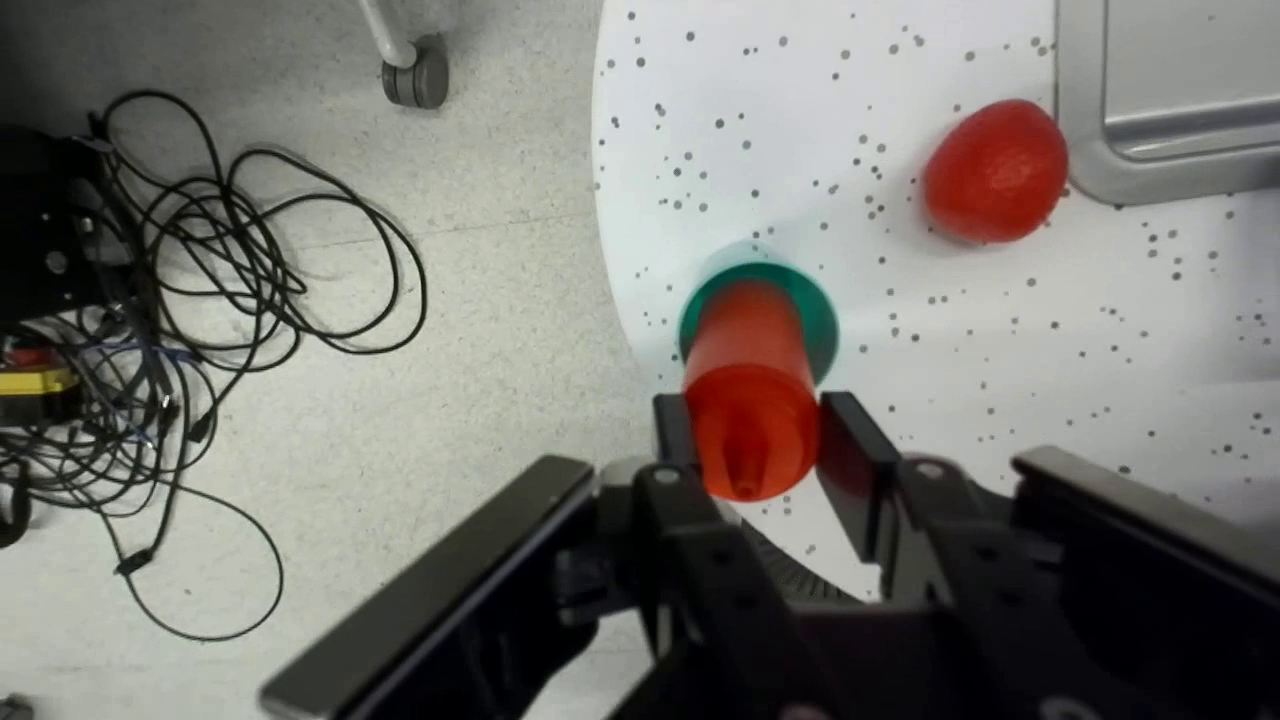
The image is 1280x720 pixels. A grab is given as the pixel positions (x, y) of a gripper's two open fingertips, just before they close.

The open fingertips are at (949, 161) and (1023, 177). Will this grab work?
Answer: No

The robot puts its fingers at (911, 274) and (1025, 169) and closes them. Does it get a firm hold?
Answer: No

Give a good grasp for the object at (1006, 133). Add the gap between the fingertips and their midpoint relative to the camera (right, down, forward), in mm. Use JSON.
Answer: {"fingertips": [[902, 148], [1069, 189]], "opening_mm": 59, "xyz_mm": [119, -65, 252]}

